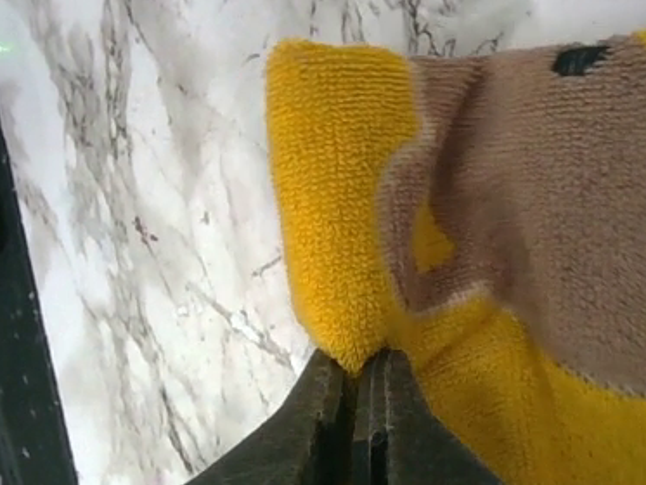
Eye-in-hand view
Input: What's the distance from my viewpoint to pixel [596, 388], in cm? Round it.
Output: 15
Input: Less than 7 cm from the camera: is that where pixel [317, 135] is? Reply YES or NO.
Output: NO.
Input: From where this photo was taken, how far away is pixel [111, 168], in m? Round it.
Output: 0.28
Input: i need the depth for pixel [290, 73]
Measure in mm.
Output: 142
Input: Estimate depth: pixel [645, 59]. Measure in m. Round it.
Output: 0.14
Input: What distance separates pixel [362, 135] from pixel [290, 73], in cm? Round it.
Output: 2
